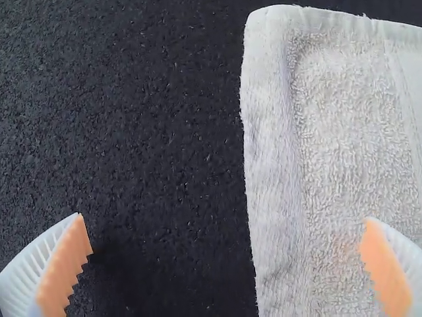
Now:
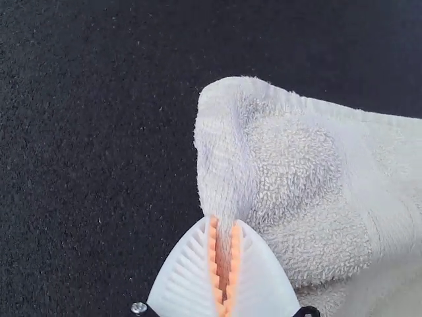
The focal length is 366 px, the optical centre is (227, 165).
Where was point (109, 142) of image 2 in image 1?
[138, 204]
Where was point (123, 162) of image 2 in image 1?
[158, 233]
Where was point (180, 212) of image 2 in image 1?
[234, 299]
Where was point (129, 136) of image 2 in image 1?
[165, 196]
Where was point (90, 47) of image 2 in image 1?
[112, 72]
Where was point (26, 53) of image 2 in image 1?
[32, 83]
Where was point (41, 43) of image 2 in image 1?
[50, 69]
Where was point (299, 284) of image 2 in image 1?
out of view
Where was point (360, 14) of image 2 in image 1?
out of view
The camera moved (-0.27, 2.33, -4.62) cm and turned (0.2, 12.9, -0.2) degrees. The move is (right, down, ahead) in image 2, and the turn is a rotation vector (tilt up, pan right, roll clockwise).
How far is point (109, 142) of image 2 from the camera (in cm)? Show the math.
Same point in image 1: (138, 204)
Lens distortion: too large to triangulate
Depth ~ 15.4 cm
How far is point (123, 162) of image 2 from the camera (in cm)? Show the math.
Same point in image 1: (158, 233)
Lens distortion: small
With the camera's turn undone = (158, 233) rotated by (-0.2, -12.9, 0.2) degrees = (67, 239)
Shift in y = 239 - 162 = 77 px
Pixels from centre = 239 - 165 = 74 px
Depth = (focal length * move down - pixels from centre * move ahead) / shift = (366 * 2.33 - 74 * (-4.62)) / 77 = (852.78 - (-341.88)) / 77 = 1194.66 / 77 = 15.5 cm
